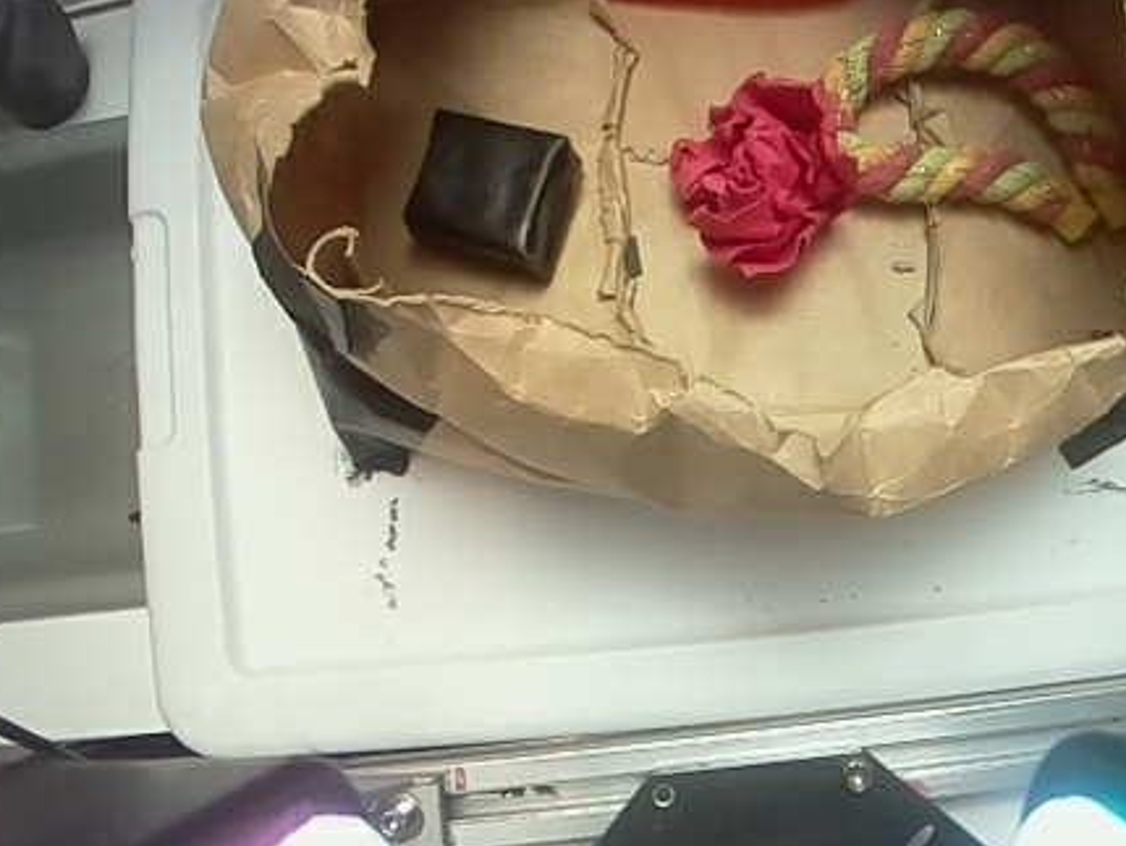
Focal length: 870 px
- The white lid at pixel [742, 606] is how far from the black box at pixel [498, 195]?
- 151 mm
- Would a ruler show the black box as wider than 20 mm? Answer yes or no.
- yes
